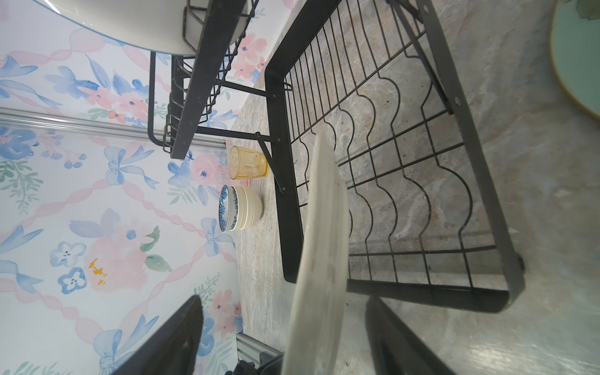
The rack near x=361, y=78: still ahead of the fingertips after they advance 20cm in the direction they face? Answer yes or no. Yes
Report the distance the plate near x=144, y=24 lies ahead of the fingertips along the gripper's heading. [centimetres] 10.2
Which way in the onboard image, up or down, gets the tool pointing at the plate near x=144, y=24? up
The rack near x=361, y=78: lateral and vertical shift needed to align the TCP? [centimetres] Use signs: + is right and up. 12.0, 8.2
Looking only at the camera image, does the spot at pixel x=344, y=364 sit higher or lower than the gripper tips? Lower
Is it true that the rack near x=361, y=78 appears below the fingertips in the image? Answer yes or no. No
